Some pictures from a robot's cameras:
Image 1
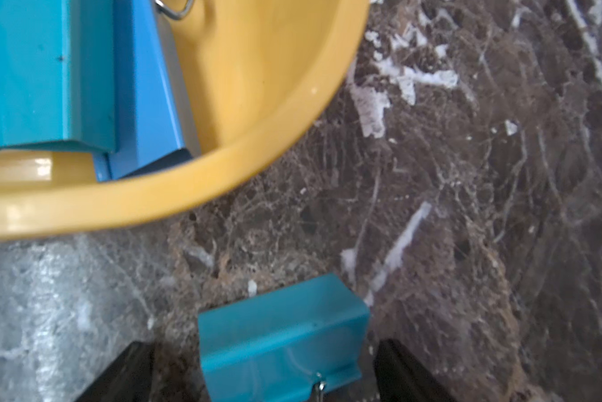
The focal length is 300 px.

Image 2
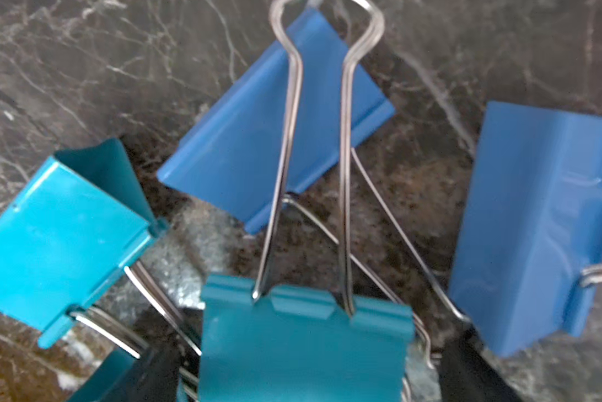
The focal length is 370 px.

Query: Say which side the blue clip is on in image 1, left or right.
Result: left
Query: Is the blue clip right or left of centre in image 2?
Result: right
